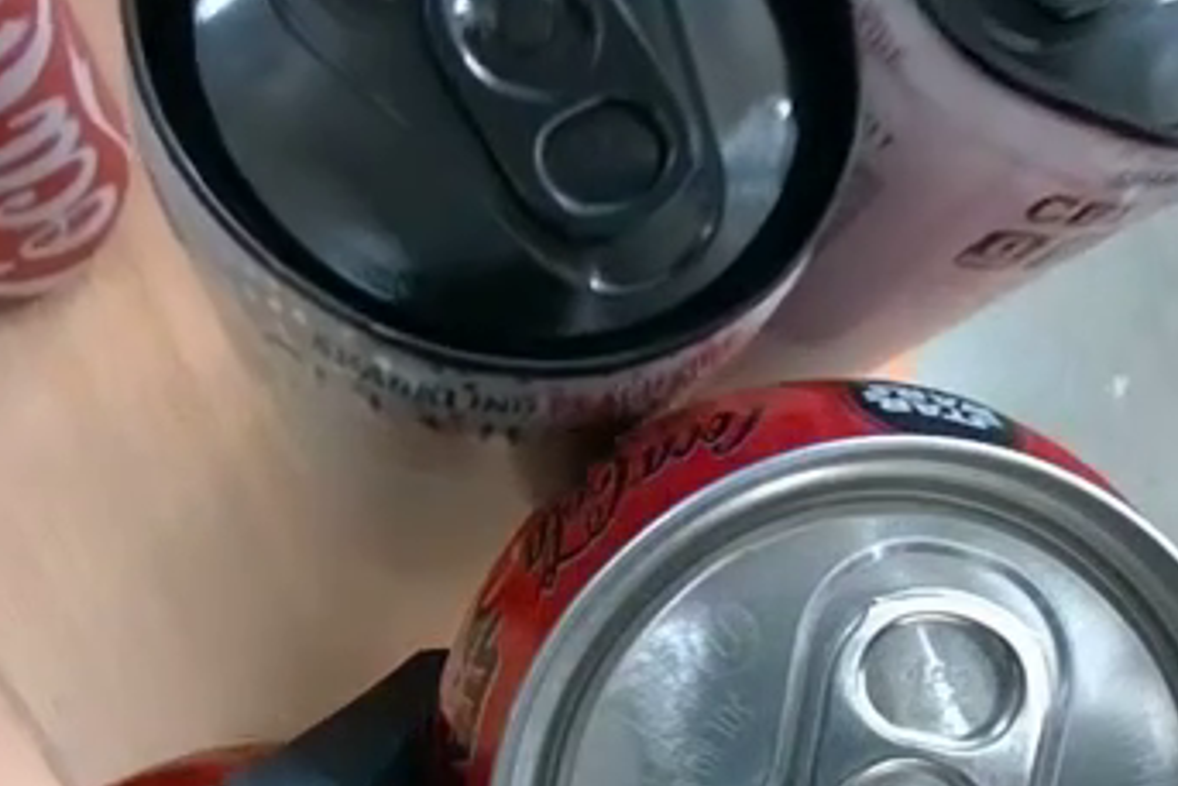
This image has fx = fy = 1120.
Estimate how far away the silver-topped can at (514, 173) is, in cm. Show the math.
Physical span ≈ 5.1 cm
Opposite edges: (152, 173), (839, 173)
Span in the image = 839 − 152 = 687 px
Depth = focal length × physical span / span in the image = 1120 × 5.1 / 687 = 8.3 cm
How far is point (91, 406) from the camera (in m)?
0.211
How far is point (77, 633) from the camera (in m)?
0.206
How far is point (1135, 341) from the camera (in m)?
1.503
